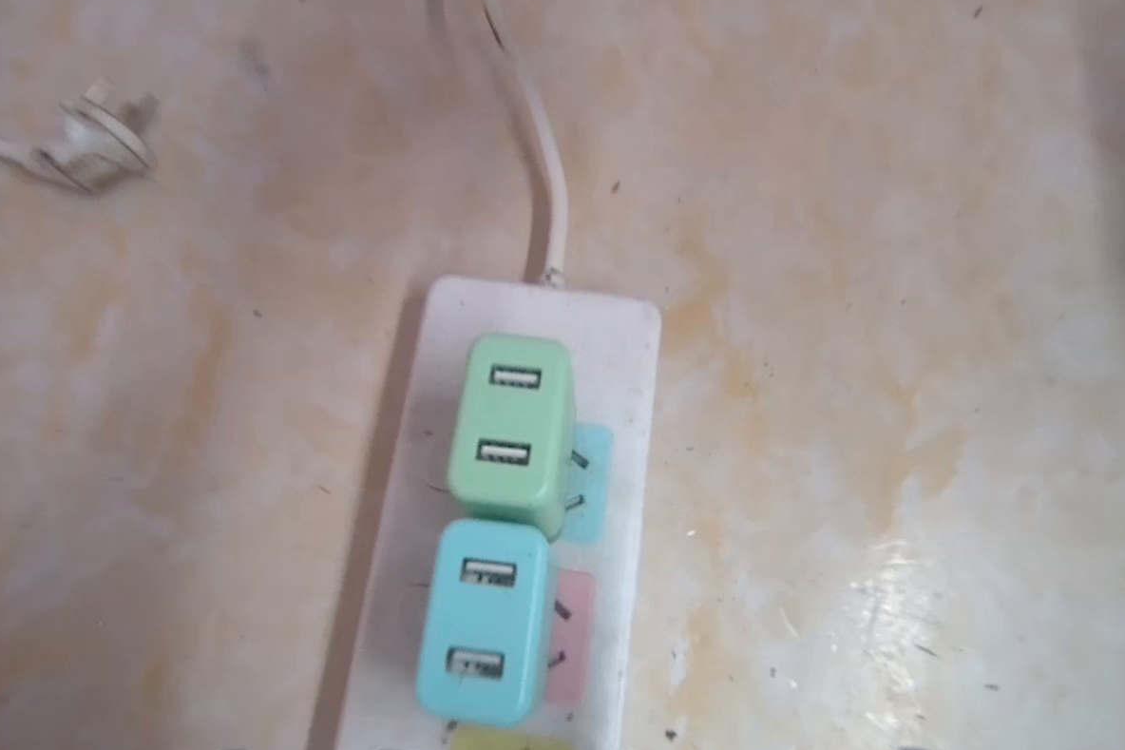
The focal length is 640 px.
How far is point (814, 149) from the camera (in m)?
0.260
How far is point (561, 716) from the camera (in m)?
0.177
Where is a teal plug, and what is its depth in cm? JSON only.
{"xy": [484, 653], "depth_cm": 14.0}
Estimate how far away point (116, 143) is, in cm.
24.3
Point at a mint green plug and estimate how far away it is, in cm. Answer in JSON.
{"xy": [515, 415], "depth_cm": 15.3}
